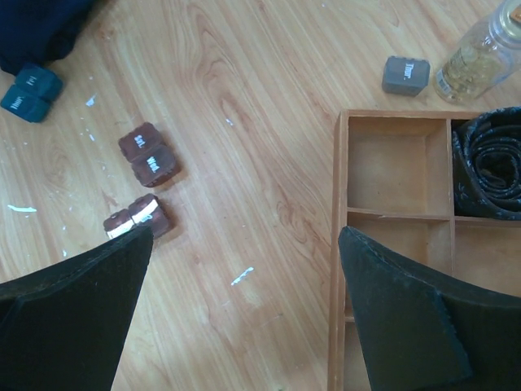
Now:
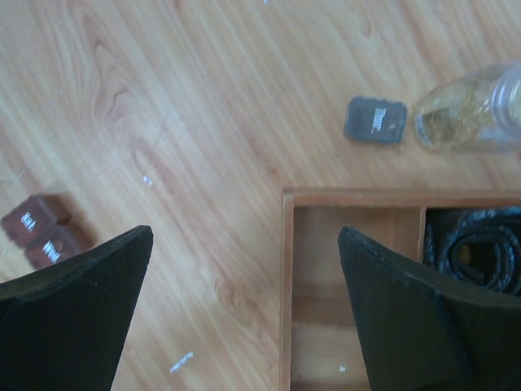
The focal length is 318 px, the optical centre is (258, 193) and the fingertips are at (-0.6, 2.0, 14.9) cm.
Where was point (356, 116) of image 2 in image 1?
[391, 69]
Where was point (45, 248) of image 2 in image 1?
[148, 161]
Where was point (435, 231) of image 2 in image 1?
[459, 132]
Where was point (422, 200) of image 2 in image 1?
[447, 114]
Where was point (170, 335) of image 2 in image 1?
[235, 250]
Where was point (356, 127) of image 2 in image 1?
[392, 76]
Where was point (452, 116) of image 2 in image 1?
[464, 53]
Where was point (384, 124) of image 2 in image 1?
[413, 73]
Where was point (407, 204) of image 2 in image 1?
[436, 117]
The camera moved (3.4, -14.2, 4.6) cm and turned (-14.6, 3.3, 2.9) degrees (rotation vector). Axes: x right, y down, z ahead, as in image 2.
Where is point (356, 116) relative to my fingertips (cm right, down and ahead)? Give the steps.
Same point in image 1: (391, 69)
Lens distortion: small
Without the rotation = (391, 69) rotated by (14.6, -3.3, -2.9) degrees = (379, -40)
Disparity in y = -40 - 116 = -156 px
Pixels from centre = -40 - 193 = -233 px
Depth = (focal length * move down - pixels from centre * move ahead) / disparity = (318 * (-14.2) - (-233) * 4.6) / (-156) = (-4515.6 - (-1071.8)) / (-156) = -3443.8 / (-156) = 22.1 cm
Right of the camera = (x - centre x) * depth / focal length = (356 - 258) * 22.1 / 318 = 6.8 cm
Down from the camera = (y - centre y) * depth / focal length = (116 - 193) * 22.1 / 318 = -5.4 cm
From the fingertips = (right, down, depth) - fingertips = (6.8, -5.4, 22.1) - (-0.6, 2.0, 14.9) = (7.4, -7.4, 7.2) cm
If I closed now, would that point be between the fingertips? no
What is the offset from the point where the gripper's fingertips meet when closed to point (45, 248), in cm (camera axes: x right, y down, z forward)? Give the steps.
Same point in image 1: (148, 161)
Lens distortion: small
Without the rotation = (148, 161) rotated by (14.6, -3.3, -2.9) degrees = (116, 80)
Disparity in y = 80 - 248 = -168 px
Pixels from centre = 80 - 193 = -113 px
Depth = (focal length * move down - pixels from centre * move ahead) / disparity = (318 * (-14.2) - (-113) * 4.6) / (-168) = (-4515.6 - (-519.8)) / (-168) = -3995.8 / (-168) = 23.8 cm
Right of the camera: about -16.2 cm
Down from the camera: about 4.2 cm
From the fingertips = (right, down, depth) - fingertips = (-16.2, 4.2, 23.8) - (-0.6, 2.0, 14.9) = (-15.6, 2.2, 8.9) cm
If I closed now, would that point be between the fingertips? no
